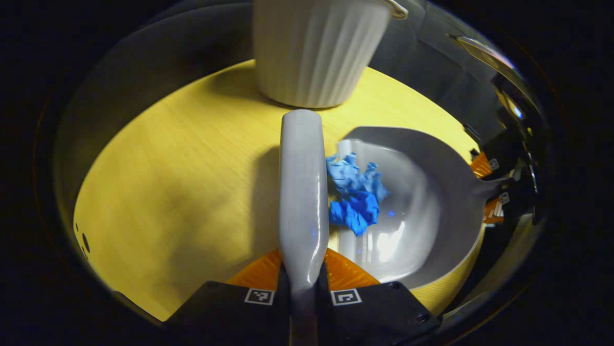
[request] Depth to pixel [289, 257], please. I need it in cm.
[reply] 8.6 cm
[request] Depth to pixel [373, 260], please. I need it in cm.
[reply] 13.9 cm
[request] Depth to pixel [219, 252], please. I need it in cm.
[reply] 13.2 cm
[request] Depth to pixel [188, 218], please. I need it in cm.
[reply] 14.2 cm
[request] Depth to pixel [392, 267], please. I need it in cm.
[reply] 13.6 cm
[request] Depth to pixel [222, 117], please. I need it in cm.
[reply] 20.8 cm
